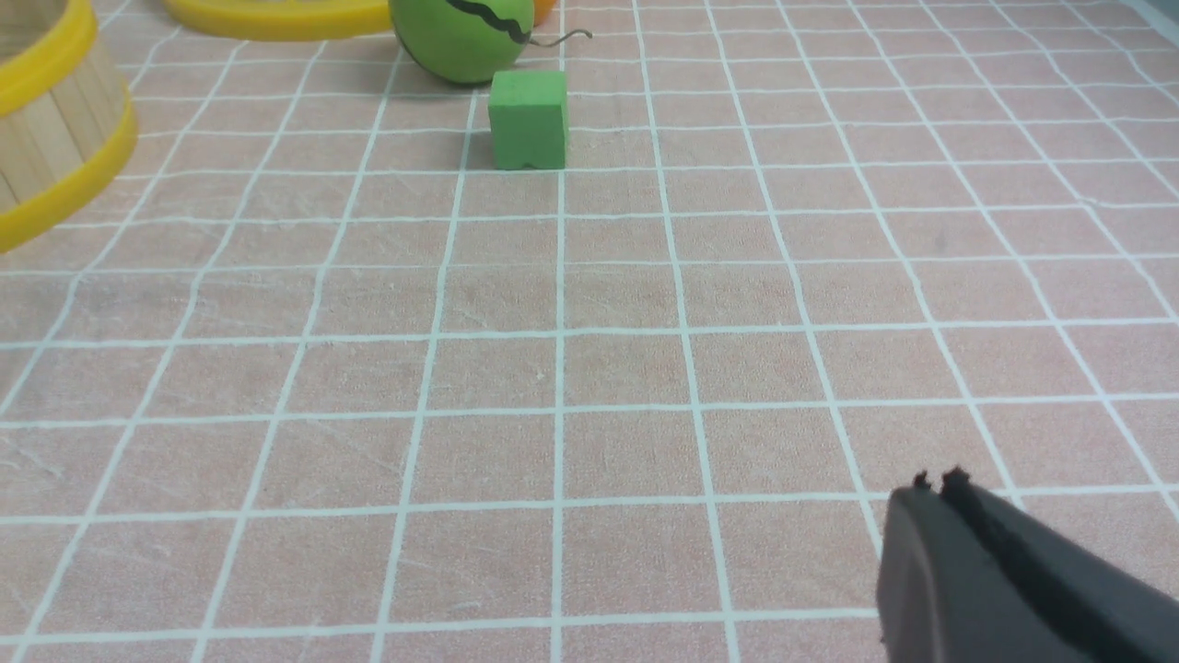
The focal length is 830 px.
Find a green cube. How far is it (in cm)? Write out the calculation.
Position in the image: (527, 121)
Opposite edges: (528, 70), (528, 168)
Size in pixels = 168 - 70 = 98 px
Physical size ~ 4.6 cm
Distance = focal length * physical size / size in pixels = 830 * 4.6 / 98 = 39.0 cm
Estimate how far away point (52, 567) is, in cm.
24.8
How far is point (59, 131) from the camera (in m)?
0.364
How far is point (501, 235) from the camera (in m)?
0.367
